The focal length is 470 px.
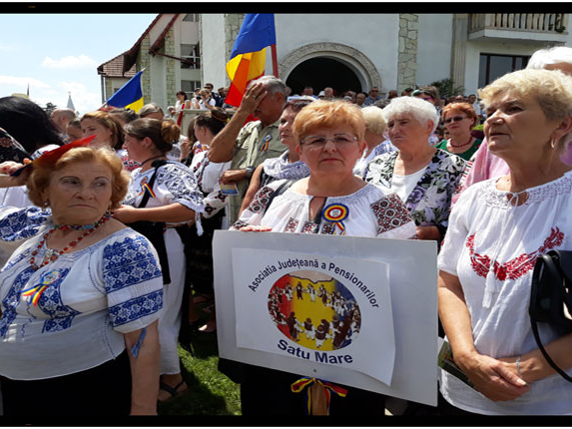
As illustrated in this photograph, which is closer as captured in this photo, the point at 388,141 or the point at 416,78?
the point at 388,141

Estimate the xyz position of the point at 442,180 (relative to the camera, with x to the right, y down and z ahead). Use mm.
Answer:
(974, -215, 2920)

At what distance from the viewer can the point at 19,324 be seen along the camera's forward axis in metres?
1.89

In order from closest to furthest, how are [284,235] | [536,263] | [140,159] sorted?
[536,263]
[284,235]
[140,159]

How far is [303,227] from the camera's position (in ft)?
6.89

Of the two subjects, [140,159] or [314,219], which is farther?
[140,159]

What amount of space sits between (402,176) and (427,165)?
0.17m

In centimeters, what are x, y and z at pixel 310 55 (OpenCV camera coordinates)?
(87, -560, 1644)

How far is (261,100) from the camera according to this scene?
3.38 metres

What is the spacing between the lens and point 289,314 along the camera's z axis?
1.94 meters

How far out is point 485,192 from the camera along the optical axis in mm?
1871

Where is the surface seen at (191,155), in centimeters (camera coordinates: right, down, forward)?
(-133, -83, 651)

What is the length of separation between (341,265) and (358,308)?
0.18 meters

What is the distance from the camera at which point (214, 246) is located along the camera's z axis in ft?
6.93

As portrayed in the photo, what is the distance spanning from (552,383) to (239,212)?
2543 mm

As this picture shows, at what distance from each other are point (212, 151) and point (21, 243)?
1776 mm

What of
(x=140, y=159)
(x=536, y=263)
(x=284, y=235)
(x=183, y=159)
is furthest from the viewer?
(x=183, y=159)

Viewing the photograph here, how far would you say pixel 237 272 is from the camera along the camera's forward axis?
6.65 feet

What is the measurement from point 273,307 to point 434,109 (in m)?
2.01

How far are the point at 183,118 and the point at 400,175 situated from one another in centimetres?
901

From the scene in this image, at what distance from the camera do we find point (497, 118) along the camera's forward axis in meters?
1.73

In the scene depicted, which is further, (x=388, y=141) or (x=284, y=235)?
(x=388, y=141)

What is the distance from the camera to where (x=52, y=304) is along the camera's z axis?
5.99ft
